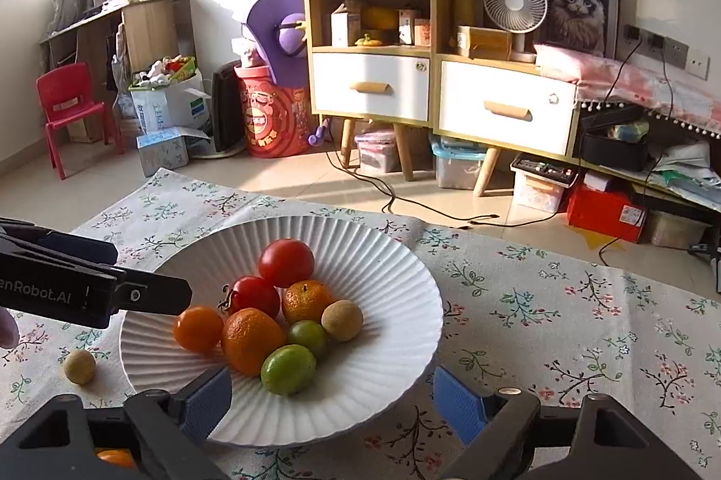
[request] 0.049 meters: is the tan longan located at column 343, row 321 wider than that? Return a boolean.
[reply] false
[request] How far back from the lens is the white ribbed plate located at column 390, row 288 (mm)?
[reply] around 280 millimeters
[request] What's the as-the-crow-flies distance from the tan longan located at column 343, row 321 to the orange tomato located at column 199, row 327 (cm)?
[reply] around 9.0 centimeters
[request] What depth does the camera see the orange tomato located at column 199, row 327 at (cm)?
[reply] around 24.2 centimeters
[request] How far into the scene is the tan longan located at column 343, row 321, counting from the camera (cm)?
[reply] around 25.4 centimeters
